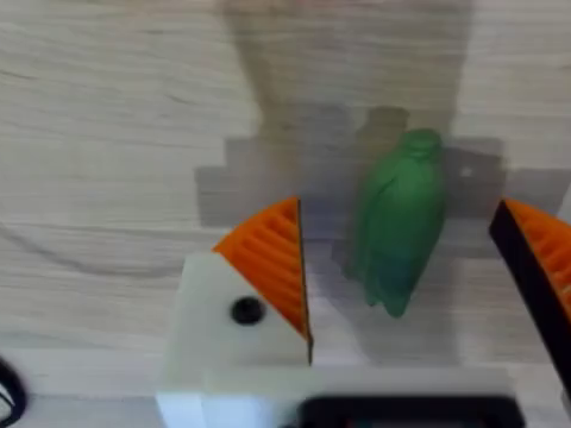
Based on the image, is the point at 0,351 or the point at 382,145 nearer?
the point at 382,145

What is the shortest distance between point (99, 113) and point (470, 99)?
0.142 m

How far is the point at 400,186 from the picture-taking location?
0.161m

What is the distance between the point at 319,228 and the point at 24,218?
0.136 m

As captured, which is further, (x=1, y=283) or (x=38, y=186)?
(x=1, y=283)

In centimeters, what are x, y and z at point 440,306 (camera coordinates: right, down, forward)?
(8.3, 4.9, 23.0)

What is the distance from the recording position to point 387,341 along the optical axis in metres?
0.242

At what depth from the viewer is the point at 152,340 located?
0.239m

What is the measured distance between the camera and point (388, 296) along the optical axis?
0.678 feet

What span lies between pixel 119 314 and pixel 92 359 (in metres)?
0.039

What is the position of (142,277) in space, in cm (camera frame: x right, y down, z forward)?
(-7.2, 3.2, 21.9)

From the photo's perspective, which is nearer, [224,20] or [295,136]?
[224,20]

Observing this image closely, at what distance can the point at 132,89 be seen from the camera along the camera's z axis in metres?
0.165

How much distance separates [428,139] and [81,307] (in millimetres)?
189

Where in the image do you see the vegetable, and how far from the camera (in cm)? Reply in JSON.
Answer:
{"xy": [400, 220], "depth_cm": 16.7}

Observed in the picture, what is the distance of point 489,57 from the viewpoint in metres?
0.152

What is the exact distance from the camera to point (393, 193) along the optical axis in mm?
163

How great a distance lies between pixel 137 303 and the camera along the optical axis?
0.227 m
